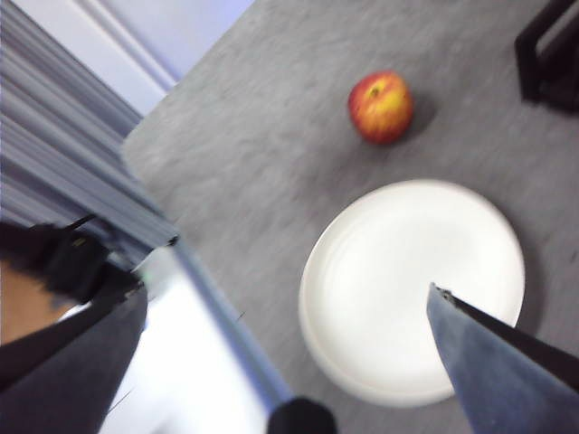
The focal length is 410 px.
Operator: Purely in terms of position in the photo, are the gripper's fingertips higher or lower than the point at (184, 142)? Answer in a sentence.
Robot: In the photo, the gripper's fingertips appear lower than the point at (184, 142).
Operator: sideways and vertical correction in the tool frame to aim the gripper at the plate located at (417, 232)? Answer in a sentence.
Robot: Aligning the claw with the plate located at (417, 232) in the gripper frame takes 4.8 inches to the right and 3.6 inches down.
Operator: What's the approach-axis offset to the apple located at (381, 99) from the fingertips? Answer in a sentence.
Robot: I'd say 13.3 inches.
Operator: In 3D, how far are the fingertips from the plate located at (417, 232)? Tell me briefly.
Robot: 11.8 inches in a straight line.
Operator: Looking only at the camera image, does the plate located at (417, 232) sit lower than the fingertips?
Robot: No.
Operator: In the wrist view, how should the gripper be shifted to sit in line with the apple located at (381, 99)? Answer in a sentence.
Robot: Jog 3.6 inches to the right and 1.2 inches up.
